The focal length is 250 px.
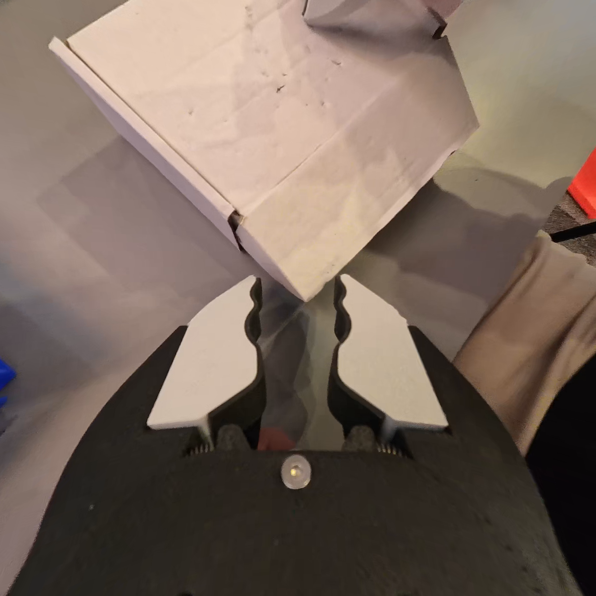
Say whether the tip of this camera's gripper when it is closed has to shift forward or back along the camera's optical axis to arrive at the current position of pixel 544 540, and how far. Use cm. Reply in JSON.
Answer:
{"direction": "back", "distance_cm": 9.9}

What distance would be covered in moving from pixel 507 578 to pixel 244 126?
15.3 centimetres

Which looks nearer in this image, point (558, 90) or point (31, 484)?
point (31, 484)

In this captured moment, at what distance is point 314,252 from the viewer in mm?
121

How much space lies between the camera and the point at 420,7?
0.420 feet

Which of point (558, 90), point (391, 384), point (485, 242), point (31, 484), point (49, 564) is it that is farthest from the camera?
point (558, 90)

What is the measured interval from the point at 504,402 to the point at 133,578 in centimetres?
23.0

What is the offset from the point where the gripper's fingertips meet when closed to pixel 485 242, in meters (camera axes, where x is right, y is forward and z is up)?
(0.138, 0.042, 0.030)

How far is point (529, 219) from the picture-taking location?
19.1 centimetres

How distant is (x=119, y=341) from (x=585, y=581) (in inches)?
10.77

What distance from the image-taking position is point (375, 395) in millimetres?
67

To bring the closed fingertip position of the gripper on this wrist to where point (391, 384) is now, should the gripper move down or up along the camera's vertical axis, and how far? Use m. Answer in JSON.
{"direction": "down", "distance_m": 0.035}

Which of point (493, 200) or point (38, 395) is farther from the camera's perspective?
point (493, 200)

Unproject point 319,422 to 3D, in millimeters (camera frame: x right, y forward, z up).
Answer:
(13, 156, -78)

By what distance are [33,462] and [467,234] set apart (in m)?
0.302

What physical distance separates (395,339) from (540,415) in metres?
0.163

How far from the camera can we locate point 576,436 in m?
0.151

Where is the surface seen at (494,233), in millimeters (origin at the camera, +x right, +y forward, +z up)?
(147, 186, 48)

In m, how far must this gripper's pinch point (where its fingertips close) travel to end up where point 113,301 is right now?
0.110

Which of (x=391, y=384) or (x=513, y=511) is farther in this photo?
(x=391, y=384)

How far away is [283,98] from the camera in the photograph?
0.388 feet

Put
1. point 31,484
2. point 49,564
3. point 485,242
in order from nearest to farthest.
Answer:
point 49,564 < point 31,484 < point 485,242

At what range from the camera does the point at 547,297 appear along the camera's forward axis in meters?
0.201

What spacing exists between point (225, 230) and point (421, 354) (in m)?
0.111

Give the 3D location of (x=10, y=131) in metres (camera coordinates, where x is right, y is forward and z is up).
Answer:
(-0.170, 0.148, 0.098)

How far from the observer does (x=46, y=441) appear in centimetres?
13.5

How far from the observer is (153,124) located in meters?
0.108
